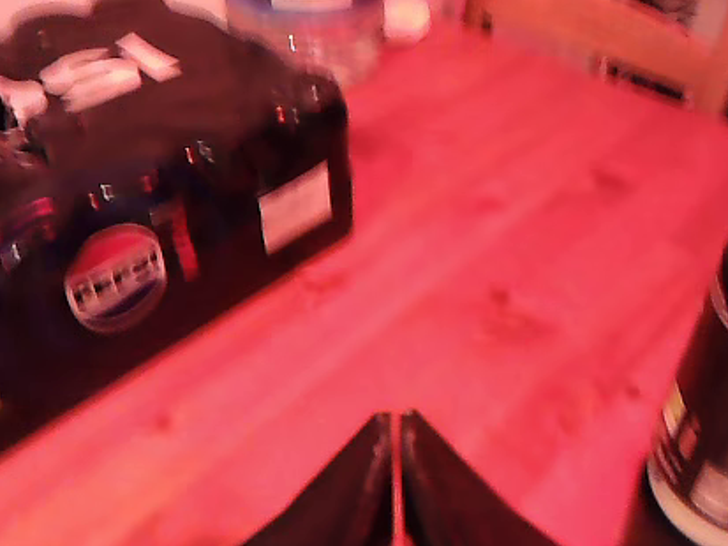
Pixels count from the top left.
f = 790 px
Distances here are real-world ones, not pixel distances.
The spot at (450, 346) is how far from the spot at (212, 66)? 24.8 cm.
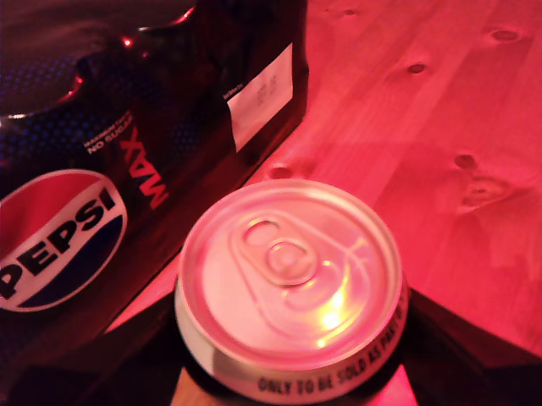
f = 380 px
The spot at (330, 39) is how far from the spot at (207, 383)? 34.3 cm.
